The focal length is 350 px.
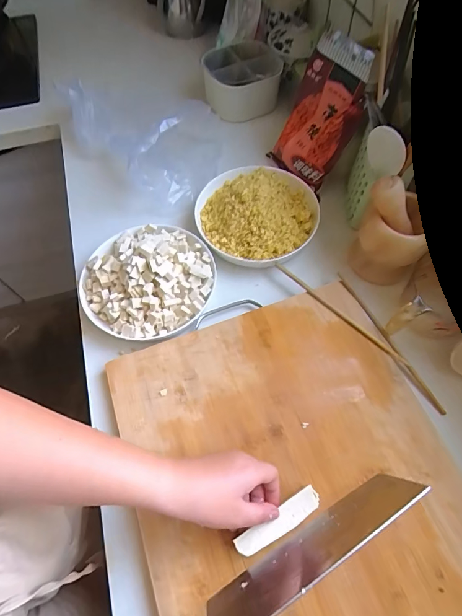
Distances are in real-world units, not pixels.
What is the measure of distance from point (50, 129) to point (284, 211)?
0.540 metres

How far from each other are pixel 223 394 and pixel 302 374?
10.8 cm

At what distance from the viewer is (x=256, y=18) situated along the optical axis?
2.304 feet

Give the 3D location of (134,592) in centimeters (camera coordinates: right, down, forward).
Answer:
(-10.8, 31.8, 39.0)

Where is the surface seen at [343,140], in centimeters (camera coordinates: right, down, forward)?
(17.9, -26.5, 55.5)

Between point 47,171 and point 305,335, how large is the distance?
0.741 metres

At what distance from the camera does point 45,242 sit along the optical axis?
1.056 m

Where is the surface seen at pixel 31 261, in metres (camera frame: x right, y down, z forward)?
(-0.626, -0.145, 1.098)

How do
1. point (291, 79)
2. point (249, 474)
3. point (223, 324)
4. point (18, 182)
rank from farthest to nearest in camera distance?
point (18, 182) → point (291, 79) → point (223, 324) → point (249, 474)

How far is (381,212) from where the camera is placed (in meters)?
0.454

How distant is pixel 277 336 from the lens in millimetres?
490

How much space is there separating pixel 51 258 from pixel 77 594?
3.025ft

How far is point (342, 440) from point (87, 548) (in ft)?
1.220

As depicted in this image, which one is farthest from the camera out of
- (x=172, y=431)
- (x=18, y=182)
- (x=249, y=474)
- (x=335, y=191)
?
(x=18, y=182)

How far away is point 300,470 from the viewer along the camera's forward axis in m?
0.409

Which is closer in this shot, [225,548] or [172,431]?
[225,548]

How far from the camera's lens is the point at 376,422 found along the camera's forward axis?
431mm

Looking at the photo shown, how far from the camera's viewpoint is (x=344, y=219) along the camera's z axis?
0.611 m

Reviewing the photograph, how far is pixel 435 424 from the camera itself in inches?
17.14

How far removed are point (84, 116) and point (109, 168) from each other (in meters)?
0.134

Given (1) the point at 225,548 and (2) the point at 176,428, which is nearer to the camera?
(1) the point at 225,548

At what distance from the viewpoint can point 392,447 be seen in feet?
1.364

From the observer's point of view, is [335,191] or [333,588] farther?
[335,191]
